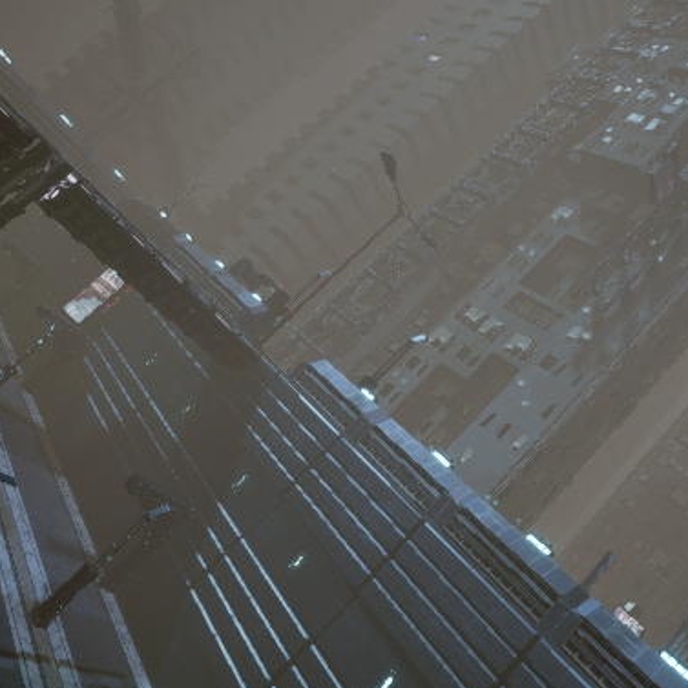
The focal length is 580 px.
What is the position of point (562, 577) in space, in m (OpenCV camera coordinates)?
(7.66, 8.16, 19.17)

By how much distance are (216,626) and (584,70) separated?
55.1 metres

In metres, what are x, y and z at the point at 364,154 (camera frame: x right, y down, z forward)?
(2.69, -21.37, 67.18)

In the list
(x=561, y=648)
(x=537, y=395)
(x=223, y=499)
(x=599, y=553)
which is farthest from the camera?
(x=599, y=553)

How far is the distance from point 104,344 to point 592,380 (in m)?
32.1

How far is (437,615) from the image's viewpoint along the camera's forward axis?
1971 centimetres

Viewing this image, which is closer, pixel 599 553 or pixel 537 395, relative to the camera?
pixel 537 395

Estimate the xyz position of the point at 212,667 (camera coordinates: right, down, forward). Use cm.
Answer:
(-485, 1234, 2289)

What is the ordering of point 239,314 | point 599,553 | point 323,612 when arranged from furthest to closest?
1. point 599,553
2. point 239,314
3. point 323,612

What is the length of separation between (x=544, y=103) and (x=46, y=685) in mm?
55013

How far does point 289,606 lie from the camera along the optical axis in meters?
23.0

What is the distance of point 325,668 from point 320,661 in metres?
0.35

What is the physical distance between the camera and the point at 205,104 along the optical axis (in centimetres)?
8507

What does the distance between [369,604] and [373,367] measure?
90.9ft

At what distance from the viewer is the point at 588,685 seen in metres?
16.3

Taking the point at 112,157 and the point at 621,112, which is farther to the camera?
the point at 112,157

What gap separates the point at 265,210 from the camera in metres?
69.9

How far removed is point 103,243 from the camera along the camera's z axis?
2575cm

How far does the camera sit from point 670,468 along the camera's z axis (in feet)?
179

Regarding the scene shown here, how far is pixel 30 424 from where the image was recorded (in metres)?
36.5

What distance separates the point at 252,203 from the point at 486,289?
35.7m

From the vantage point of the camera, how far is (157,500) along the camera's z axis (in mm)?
26547

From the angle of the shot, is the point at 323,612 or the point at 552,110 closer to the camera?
the point at 323,612
